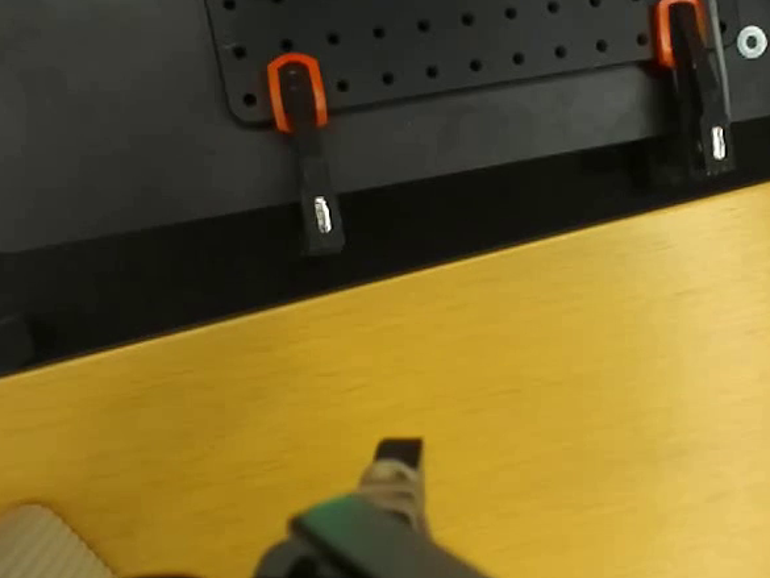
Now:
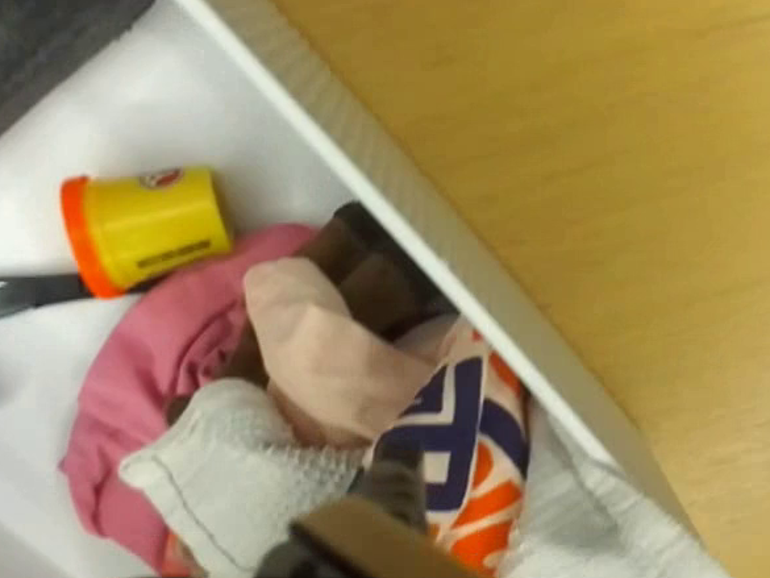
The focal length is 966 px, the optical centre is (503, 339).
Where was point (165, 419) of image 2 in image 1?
out of view
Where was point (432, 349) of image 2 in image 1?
out of view
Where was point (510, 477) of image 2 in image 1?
out of view
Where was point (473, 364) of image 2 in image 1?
out of view
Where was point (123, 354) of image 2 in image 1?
out of view
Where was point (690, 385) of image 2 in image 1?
out of view
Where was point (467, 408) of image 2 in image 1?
out of view
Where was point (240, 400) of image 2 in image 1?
out of view
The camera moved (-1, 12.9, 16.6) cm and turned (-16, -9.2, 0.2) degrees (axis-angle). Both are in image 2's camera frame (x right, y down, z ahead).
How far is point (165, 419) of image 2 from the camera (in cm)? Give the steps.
In image 1: out of view, so can't triangulate
Estimated depth ≈ 41.5 cm
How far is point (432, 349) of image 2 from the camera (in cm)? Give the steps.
In image 1: out of view, so can't triangulate
Estimated depth ≈ 36.8 cm
